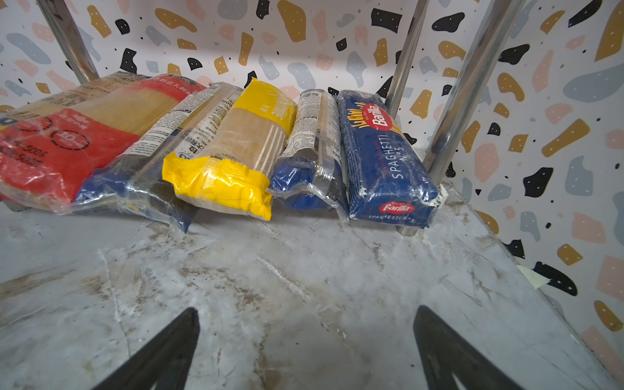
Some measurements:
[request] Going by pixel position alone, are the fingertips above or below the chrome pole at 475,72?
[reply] below
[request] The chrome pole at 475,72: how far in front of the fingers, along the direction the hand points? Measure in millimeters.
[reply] 131 mm
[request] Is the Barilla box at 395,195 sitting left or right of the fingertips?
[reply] right
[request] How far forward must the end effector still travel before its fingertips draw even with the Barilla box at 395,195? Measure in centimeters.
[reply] 8.7 cm
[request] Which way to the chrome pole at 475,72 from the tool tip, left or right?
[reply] right
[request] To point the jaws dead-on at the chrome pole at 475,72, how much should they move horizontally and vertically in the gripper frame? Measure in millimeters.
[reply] right 135 mm, up 90 mm
